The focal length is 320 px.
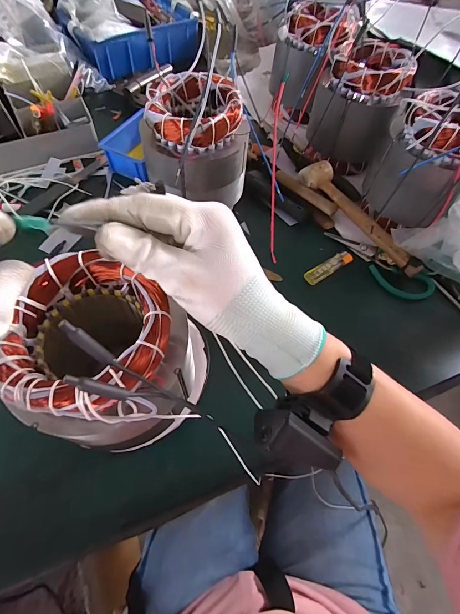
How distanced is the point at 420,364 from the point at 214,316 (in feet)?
1.49

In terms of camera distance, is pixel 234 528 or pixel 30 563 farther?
pixel 234 528

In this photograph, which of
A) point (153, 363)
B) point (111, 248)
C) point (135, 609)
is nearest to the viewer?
point (111, 248)

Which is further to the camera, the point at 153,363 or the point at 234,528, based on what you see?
the point at 234,528

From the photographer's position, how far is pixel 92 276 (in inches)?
10.99

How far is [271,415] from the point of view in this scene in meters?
0.23

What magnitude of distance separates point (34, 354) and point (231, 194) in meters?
0.37

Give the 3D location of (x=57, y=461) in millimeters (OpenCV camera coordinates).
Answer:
(-179, 160, 330)

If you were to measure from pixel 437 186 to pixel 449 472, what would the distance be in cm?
40.5

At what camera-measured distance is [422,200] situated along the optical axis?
0.48 meters

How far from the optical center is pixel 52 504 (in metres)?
0.32

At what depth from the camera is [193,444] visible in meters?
0.37

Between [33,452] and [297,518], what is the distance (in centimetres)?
42.7

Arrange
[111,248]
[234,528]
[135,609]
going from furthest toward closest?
[234,528], [135,609], [111,248]

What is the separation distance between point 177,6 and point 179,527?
1.18 metres

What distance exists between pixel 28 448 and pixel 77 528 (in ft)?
0.32

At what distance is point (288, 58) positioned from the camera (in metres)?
0.65

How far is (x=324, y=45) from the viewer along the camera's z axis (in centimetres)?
60.4

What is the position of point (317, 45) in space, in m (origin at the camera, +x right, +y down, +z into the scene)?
(0.169, -0.501, 0.610)

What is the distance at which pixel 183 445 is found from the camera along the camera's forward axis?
1.223 feet

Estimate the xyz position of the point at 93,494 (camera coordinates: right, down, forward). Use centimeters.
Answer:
(-14.5, 20.0, 33.9)

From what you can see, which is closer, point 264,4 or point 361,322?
point 361,322

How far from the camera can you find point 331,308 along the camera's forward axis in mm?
604
